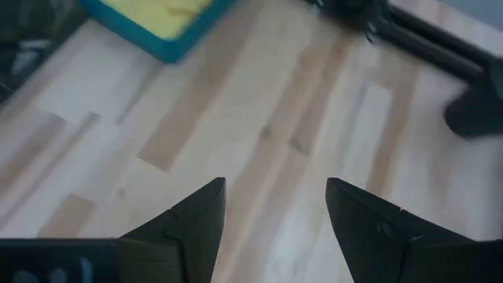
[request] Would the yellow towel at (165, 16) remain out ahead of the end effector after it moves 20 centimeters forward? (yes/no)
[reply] yes
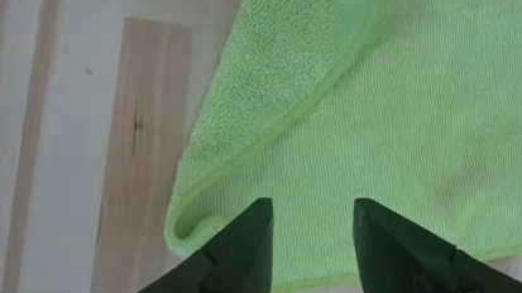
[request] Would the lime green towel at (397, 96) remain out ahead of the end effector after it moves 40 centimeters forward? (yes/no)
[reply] no
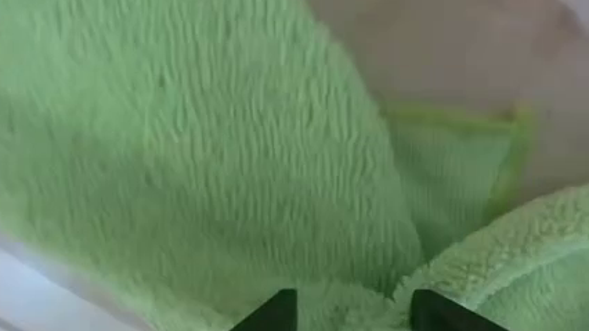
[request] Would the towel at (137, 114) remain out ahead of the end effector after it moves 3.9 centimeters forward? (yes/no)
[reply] no
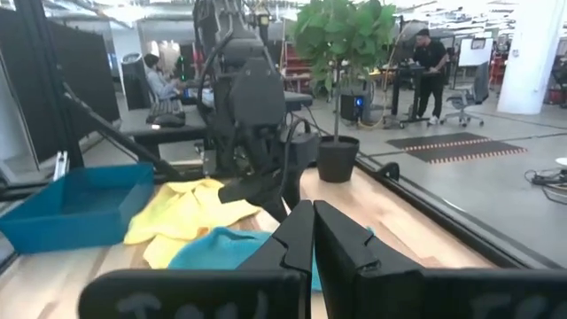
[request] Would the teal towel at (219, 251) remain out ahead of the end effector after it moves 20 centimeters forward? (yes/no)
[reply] yes
